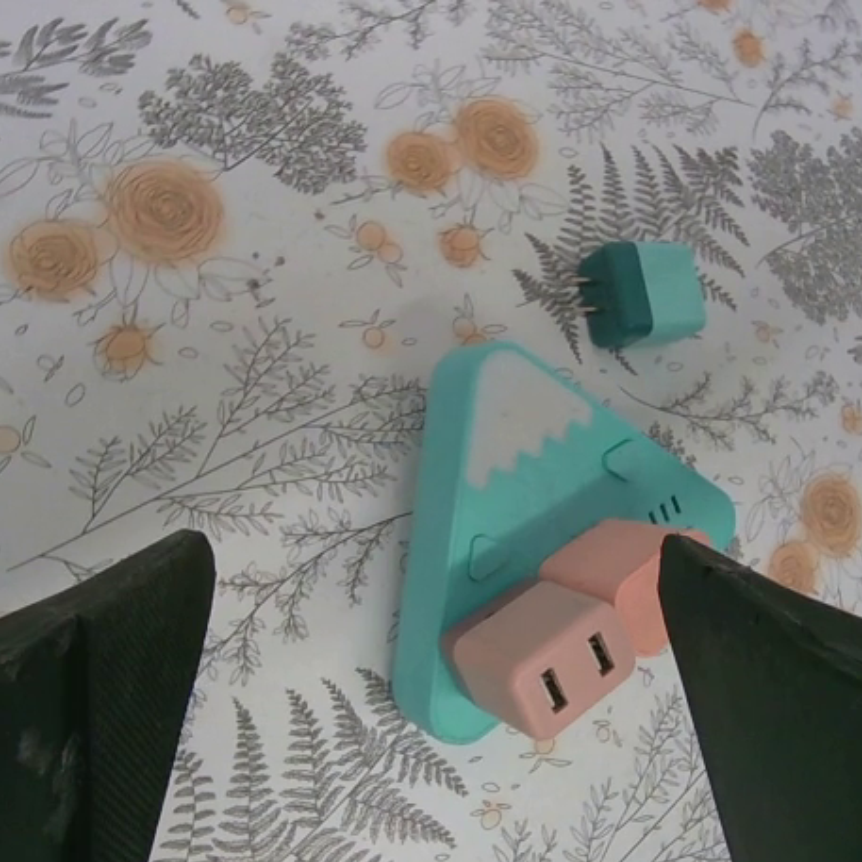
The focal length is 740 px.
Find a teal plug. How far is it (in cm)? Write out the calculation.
Position in the image: (642, 287)
Endpoints: (582, 299), (701, 286)
Span in the image = √((701 − 582)² + (299 − 286)²) = 120 px
Real span ≈ 5.1 cm
Distance from the camera = focal length × real span ÷ span in the image = 740 × 5.1 ÷ 120 = 31.4 cm
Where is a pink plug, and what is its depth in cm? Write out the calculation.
Position in the image: (544, 651)
Endpoints: (474, 700), (612, 611)
Span in the image = √((612 − 474)² + (700 − 611)²) = 164 px
Real span ≈ 4.9 cm
Distance from the camera = focal length × real span ÷ span in the image = 740 × 4.9 ÷ 164 = 22.1 cm
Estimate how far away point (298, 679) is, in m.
0.255
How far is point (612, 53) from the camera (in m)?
0.358
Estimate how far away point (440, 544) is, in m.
0.243
